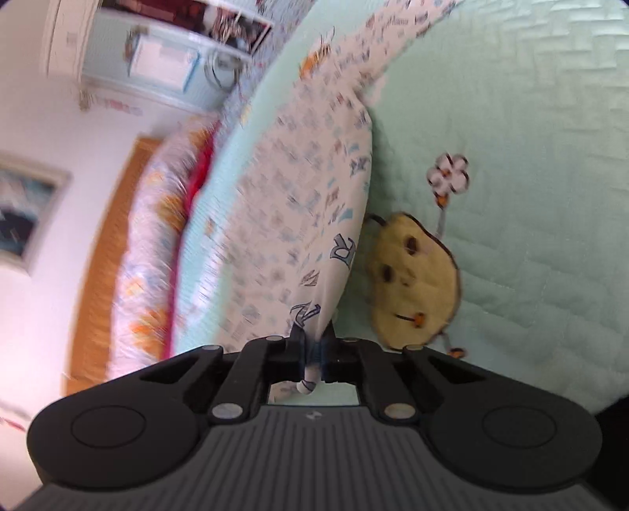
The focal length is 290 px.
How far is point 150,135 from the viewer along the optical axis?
1941mm

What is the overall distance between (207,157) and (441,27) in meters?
1.439

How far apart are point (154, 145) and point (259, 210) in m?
1.780

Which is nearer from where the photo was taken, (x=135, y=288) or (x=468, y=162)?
(x=468, y=162)

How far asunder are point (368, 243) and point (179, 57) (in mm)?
2673

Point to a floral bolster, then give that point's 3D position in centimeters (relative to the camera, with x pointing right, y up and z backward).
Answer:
(146, 256), at (-67.2, 0.3, -101.9)

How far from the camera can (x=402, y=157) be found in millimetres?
217

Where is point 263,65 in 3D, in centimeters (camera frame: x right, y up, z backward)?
(-21.3, 76.3, -97.7)

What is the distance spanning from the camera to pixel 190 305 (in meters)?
0.854

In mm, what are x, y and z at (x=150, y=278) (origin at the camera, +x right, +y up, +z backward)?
(-627, -81, -979)

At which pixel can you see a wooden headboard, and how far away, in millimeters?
(106, 252), 1279 millimeters

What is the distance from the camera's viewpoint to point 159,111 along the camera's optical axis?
2114 mm

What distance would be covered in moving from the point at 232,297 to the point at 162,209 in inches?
33.73

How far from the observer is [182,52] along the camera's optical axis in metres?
1.851

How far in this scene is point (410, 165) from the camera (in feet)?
0.680

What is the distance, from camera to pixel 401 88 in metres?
0.233

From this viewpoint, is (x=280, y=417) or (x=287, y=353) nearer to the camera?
(x=280, y=417)

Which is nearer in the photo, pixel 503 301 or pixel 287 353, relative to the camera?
pixel 287 353

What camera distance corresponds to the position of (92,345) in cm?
104.9

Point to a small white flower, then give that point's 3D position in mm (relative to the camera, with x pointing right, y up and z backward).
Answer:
(448, 179), at (87, 51, -174)
